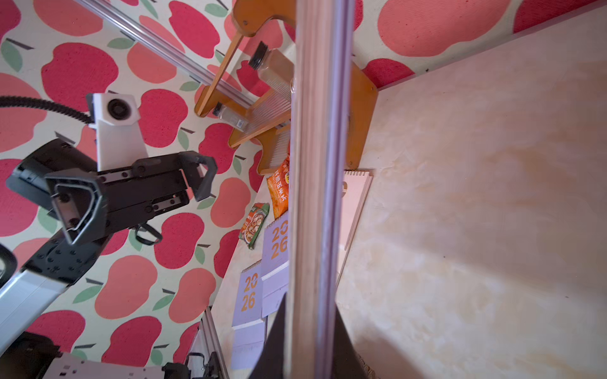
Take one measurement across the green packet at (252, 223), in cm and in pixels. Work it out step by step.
Physical size ≈ 13.7 cm
Edges: (245, 242), (262, 203)
Apparent size = sqrt((262 - 245)^2 + (242 - 203)^2) = 43 px
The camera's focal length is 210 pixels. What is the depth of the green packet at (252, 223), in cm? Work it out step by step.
Depth = focal length * physical size / apparent size = 210 * 13.7 / 43 = 66.9 cm
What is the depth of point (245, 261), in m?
0.699
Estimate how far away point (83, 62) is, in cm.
61.0
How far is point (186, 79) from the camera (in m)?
0.755
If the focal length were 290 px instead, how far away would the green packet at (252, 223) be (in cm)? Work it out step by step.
Depth = focal length * physical size / apparent size = 290 * 13.7 / 43 = 92.4 cm
